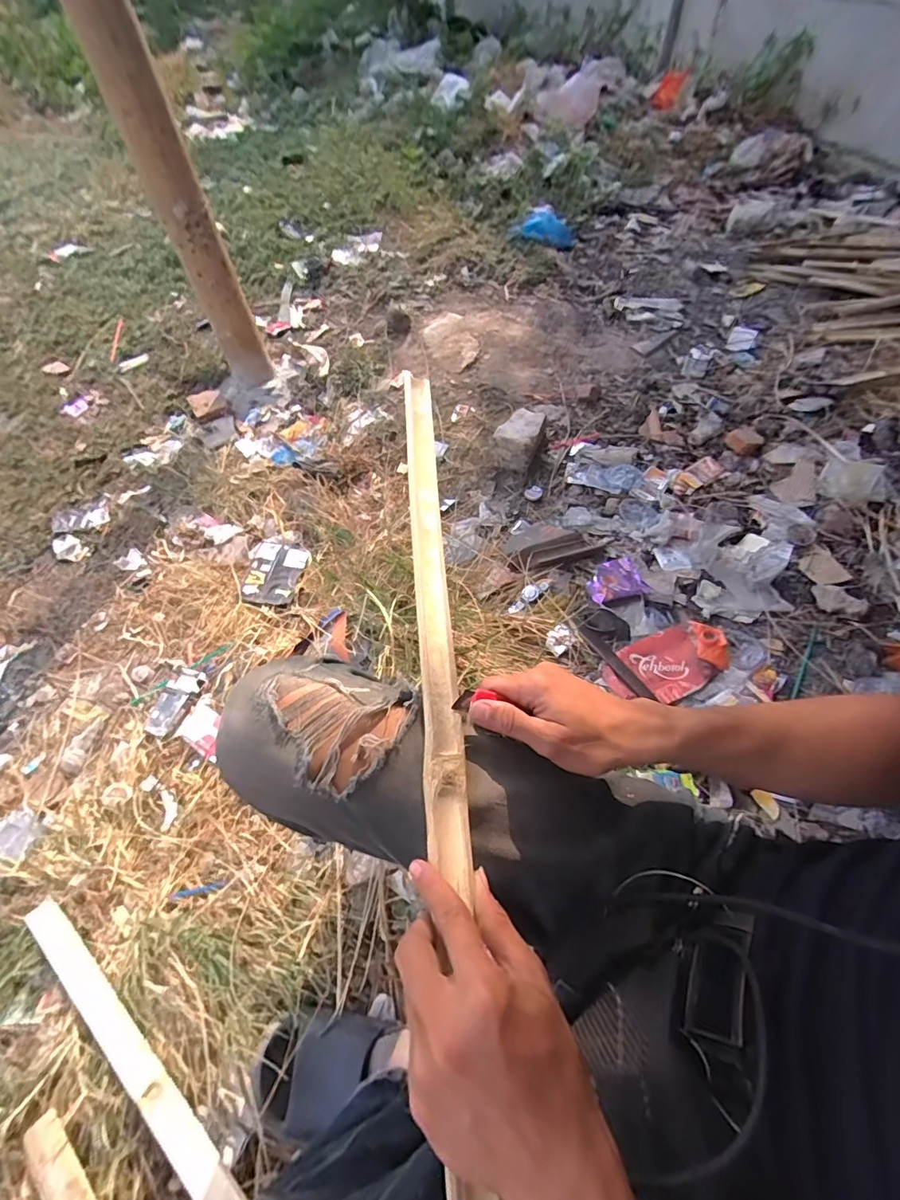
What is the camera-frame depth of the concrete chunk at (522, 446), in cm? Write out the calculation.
Edge pixels: (529, 409), (502, 471)
Actual span parallel to the image plane ≈ 17.0 cm
Apparent span = sqrt((529 - 502)^2 + (471 - 409)^2) = 68 px
Focal length ≈ 480 px
Distance = focal length * actual span / apparent span = 480 * 17.0 / 68 = 120.0 cm
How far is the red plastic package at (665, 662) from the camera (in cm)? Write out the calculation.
Edge pixels: (603, 684), (726, 636)
Actual span parallel to the image plane ≈ 24.2 cm
Apparent span = sqrt((726 - 603)^2 + (684 - 636)^2) = 132 px
Distance = focal length * actual span / apparent span = 480 * 24.2 / 132 = 88.0 cm
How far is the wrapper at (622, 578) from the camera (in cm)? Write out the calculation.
Edge pixels: (586, 588), (642, 575)
Actual span parallel to the image plane ≈ 12.2 cm
Apparent span = sqrt((642 - 586)^2 + (588 - 575)^2) = 57 px
Distance = focal length * actual span / apparent span = 480 * 12.2 / 57 = 102.7 cm
